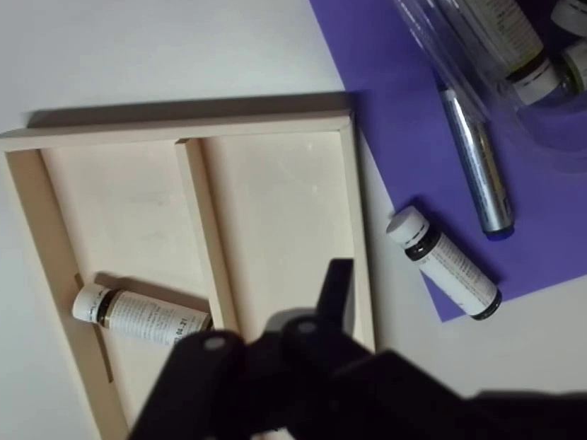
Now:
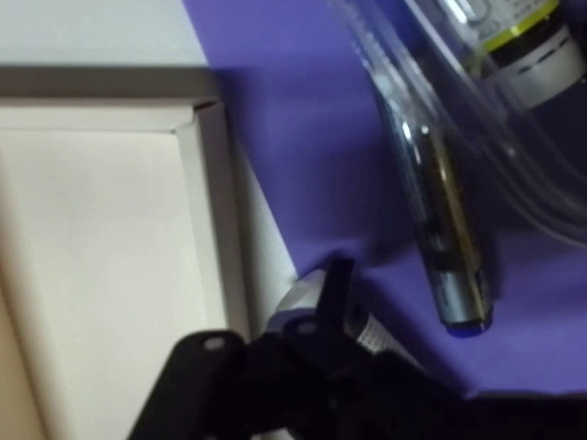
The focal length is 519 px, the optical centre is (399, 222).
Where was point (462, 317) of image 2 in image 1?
[496, 227]
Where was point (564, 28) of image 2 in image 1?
[546, 60]
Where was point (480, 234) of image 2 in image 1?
[504, 178]
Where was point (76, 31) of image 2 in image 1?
[271, 76]
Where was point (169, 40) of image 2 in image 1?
[319, 76]
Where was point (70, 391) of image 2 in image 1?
[255, 294]
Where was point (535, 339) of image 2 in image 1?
[540, 242]
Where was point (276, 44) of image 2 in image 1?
[384, 76]
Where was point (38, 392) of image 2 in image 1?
[236, 296]
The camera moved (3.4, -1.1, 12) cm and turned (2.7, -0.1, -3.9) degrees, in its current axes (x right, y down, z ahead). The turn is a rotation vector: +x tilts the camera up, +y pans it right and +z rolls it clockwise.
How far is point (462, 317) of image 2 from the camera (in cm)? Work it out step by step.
Match in image 1: (496, 227)
Lens distortion: small
Without the rotation = (496, 227) rotated by (-2.7, 0.1, 3.9) degrees = (496, 258)
Shift in y = 258 - 317 = -59 px
Pixels from centre = 258 - 222 = 36 px
Depth = (focal length × move down - pixels from centre × move ahead) / shift = (519 × (-1.1) - 36 × 12) / (-59) = (-570.9 - 432) / (-59) = -1002.9 / (-59) = 17.0 cm
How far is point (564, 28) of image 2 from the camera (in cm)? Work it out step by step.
Match in image 1: (546, 60)
Lens distortion: small
Without the rotation = (546, 60) rotated by (-2.7, 0.1, 3.9) degrees = (555, 97)
Shift in y = 97 - 28 = 69 px
Pixels from centre = 97 - 222 = -125 px
Depth = (focal length × move down - pixels from centre × move ahead) / shift = (519 × (-1.1) - (-125) × 12) / 69 = (-570.9 - (-1500)) / 69 = 929.1 / 69 = 13.5 cm
